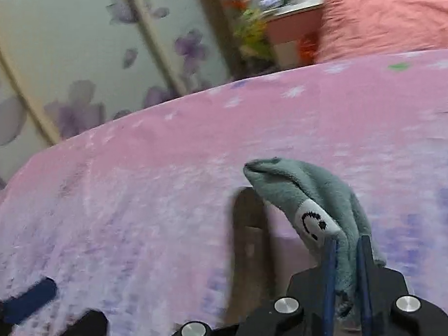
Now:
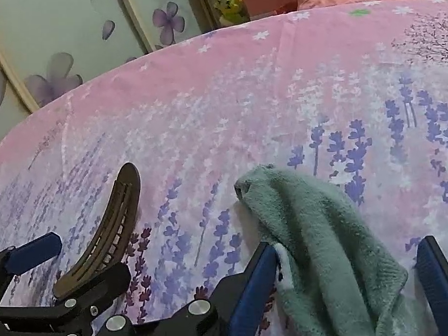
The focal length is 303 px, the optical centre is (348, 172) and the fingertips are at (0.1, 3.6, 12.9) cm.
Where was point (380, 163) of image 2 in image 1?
[440, 268]
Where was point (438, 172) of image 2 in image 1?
out of view
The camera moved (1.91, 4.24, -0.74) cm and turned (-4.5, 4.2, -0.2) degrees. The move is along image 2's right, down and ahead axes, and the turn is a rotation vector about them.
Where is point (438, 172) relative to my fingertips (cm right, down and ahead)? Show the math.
Match in image 1: out of view, so can't triangulate
Estimated depth ≈ 15.1 cm
Right of the camera = (x - centre x) × depth / focal length = (438 - 348) × 15.1 / 303 = 4.5 cm
Down from the camera = (y - centre y) × depth / focal length = (172 - 172) × 15.1 / 303 = 0.0 cm
Offset = (right, down, depth) - fingertips = (4.5, 0.0, 15.1) - (0.1, 3.6, 12.9) = (4.4, -3.6, 2.2) cm
Between the fingers? no
